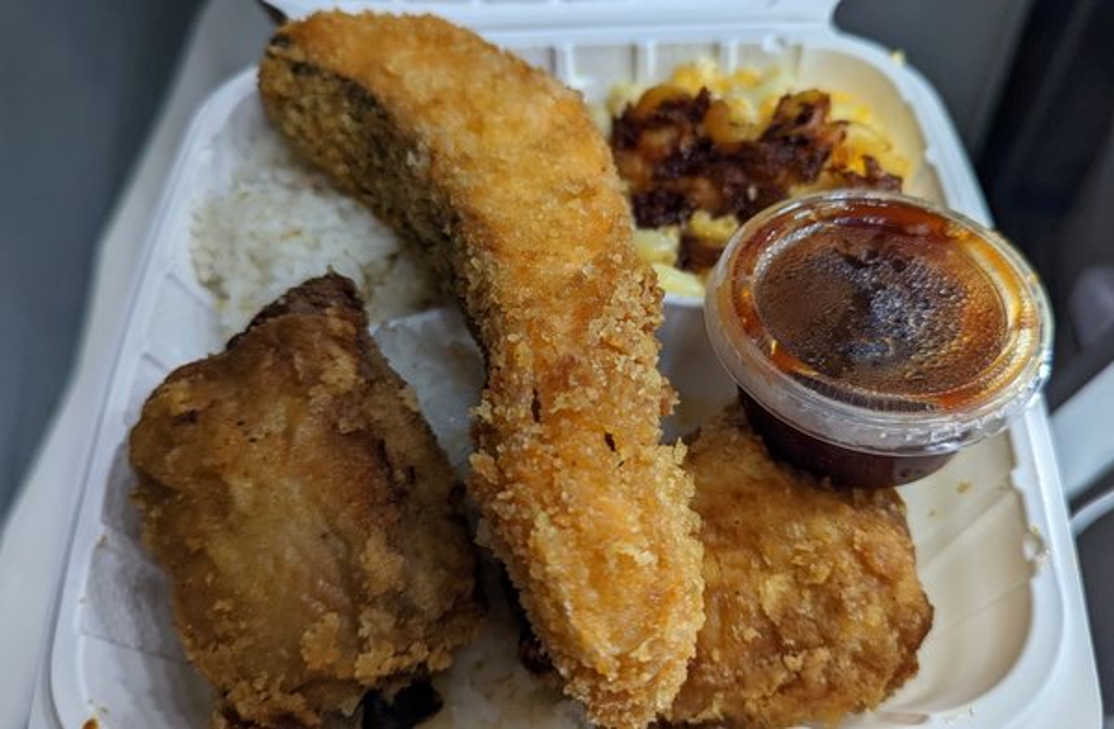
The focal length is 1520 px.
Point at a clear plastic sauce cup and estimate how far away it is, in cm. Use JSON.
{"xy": [877, 332], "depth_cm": 30.4}
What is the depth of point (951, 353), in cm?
30.3
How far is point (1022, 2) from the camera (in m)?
0.43
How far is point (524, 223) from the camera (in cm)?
31.2
